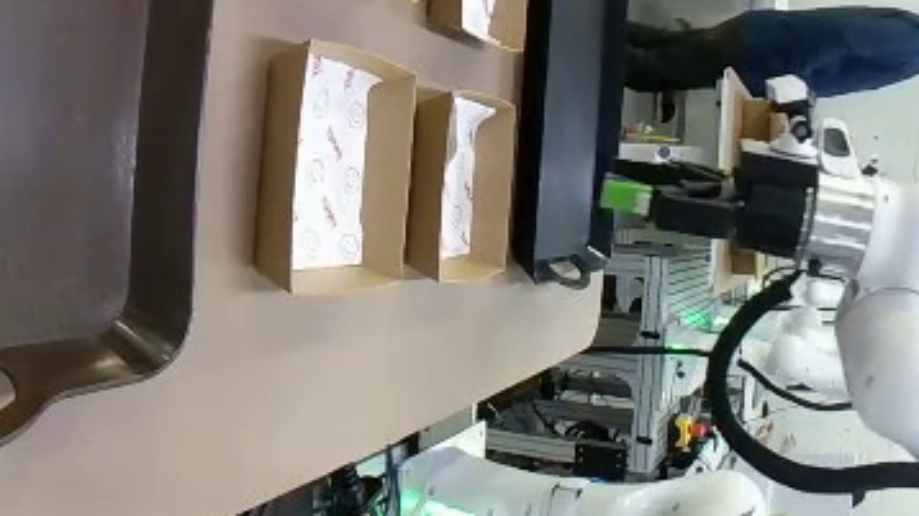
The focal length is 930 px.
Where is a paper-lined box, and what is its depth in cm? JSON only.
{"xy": [337, 139], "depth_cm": 59.3}
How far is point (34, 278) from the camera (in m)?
0.36
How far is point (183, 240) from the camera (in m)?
0.43
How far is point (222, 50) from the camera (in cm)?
47.8
